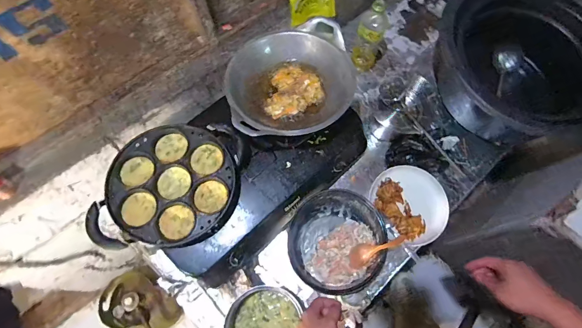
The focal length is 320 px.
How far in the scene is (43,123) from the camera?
2.593ft

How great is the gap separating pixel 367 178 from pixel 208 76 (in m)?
0.546

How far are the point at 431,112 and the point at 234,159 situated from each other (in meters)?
0.650

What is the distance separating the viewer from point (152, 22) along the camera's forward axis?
0.772m

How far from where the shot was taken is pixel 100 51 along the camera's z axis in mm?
749

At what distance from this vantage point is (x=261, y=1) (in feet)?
3.017

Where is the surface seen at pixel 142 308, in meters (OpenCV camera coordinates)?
(-0.524, 0.517, 1.182)

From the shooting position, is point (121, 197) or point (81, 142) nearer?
point (121, 197)

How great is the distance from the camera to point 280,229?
82.0 cm

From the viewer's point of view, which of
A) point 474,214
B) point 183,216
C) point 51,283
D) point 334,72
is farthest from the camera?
point 474,214

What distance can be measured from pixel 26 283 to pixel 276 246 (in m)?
0.827

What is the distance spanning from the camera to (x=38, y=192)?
802 mm

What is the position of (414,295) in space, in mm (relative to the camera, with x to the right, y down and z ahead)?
(539, 568, 1335)

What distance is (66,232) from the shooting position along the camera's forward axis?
3.795 ft

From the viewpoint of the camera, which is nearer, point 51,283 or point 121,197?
point 121,197

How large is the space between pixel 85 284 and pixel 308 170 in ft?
3.578

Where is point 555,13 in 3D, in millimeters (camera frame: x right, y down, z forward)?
(803, -455, 907)

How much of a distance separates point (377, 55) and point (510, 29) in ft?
1.478

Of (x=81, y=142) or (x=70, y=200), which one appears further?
(x=70, y=200)

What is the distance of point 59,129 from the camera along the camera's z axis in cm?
82.2

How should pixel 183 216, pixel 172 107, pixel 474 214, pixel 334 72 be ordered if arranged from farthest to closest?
pixel 474 214 → pixel 172 107 → pixel 334 72 → pixel 183 216

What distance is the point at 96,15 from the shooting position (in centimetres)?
68.7

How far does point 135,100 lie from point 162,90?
0.241 feet
